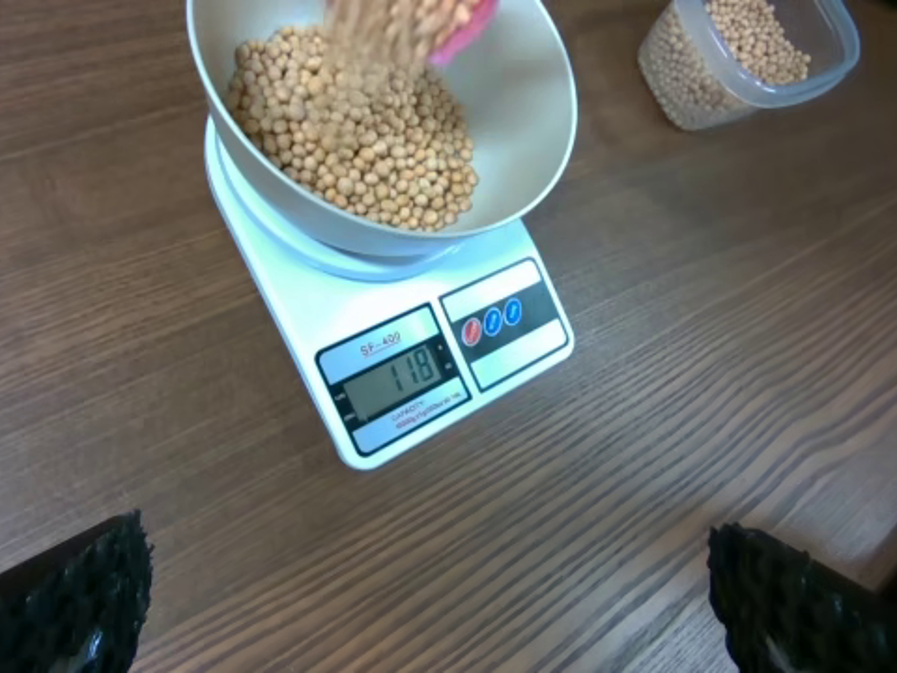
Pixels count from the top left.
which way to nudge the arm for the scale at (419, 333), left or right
left

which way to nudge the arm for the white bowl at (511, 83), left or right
right

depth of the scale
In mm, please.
308

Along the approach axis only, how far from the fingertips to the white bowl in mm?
261

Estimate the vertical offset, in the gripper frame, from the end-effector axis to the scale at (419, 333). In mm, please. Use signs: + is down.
61

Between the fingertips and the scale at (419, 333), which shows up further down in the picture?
the fingertips

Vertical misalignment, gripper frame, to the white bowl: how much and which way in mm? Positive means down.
-53

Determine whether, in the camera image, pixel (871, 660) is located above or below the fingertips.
below

